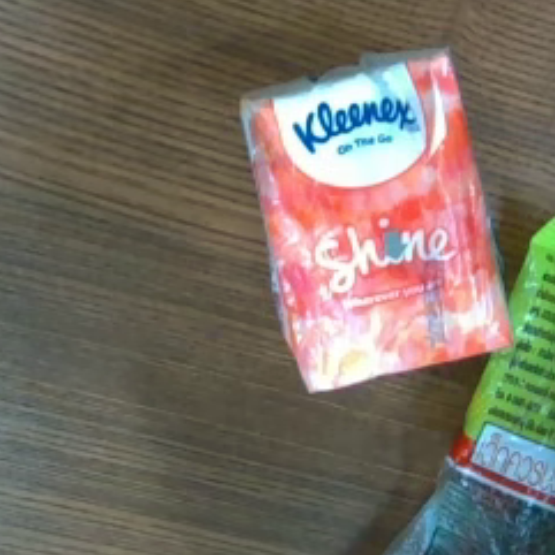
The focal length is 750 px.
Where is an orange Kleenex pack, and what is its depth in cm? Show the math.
Pixel: (383, 261)
Edge pixels: (339, 69), (408, 370)
Size in pixels = √((408 - 339)² + (370 - 69)²) = 309 px
Real size ≈ 7.5 cm
Depth = focal length × real size / size in pixels = 750 × 7.5 / 309 = 18.2 cm
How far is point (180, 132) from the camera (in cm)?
20.3
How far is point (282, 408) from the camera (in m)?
0.222
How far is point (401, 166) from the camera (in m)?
0.173
